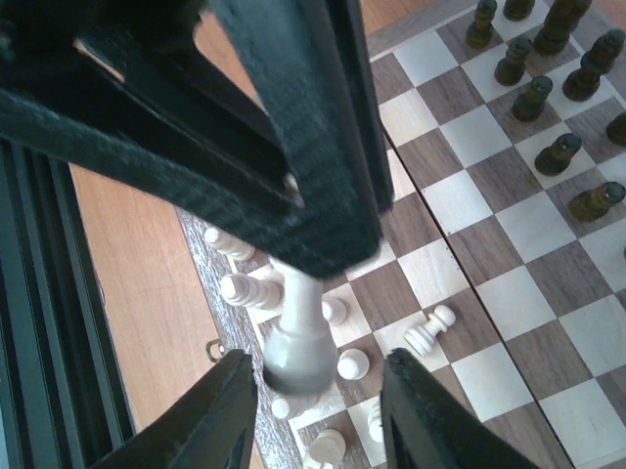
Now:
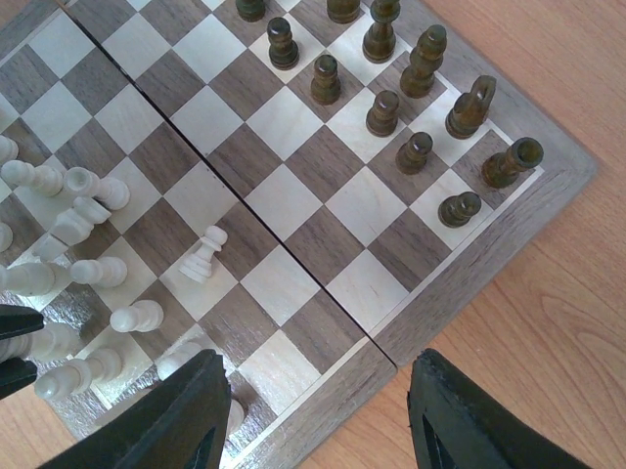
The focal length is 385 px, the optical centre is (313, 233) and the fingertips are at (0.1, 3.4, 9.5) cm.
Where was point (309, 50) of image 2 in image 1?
[578, 163]
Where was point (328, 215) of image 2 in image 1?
[559, 330]
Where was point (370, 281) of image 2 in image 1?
[591, 414]
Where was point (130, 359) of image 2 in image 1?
[325, 398]
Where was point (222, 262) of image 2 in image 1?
[439, 340]
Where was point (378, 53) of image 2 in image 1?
out of view
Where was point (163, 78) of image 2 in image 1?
[424, 152]
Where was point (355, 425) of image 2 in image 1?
out of view
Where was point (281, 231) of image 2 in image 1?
[505, 329]
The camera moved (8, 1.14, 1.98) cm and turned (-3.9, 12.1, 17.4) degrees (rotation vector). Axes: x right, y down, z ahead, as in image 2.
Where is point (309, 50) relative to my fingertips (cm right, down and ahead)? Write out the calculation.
In image 1: (578, 163)
Lens distortion: small
Without the rotation = (578, 163) rotated by (3.9, -12.1, -17.4) degrees = (444, 86)
Shift in x = 444 - 309 = 135 px
Pixels from centre = 444 - 313 = 131 px
Depth = (focal length * move right - pixels from centre * move ahead) / shift = (385 * 8 - 131 * 1.98) / 135 = (3080 - 259.38) / 135 = 2820.62 / 135 = 20.9 cm
Right of the camera ≈ -0.2 cm
Down from the camera ≈ -10.1 cm
From the fingertips = (right, down, depth) - fingertips = (-0.2, -10.1, 20.9) - (0.1, 3.4, 9.5) = (-0.3, -13.5, 11.4) cm
Between the fingers? no
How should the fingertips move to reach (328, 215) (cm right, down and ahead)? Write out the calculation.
In image 1: (559, 330)
Lens distortion: small
Without the rotation = (559, 330) rotated by (3.9, -12.1, -17.4) degrees = (468, 237)
Shift in x = 468 - 328 = 140 px
Pixels from centre = 468 - 313 = 155 px
Depth = (focal length * move right - pixels from centre * move ahead) / shift = (385 * 8 - 155 * 1.98) / 140 = (3080 - 306.9) / 140 = 2773.1 / 140 = 19.8 cm
Right of the camera = (x - centre x) * depth / focal length = (328 - 313) * 19.8 / 385 = 0.8 cm
Down from the camera = (y - centre y) * depth / focal length = (215 - 233) * 19.8 / 385 = -0.9 cm
From the fingertips = (right, down, depth) - fingertips = (0.8, -0.9, 19.8) - (0.1, 3.4, 9.5) = (0.7, -4.3, 10.3) cm
Between the fingers? no
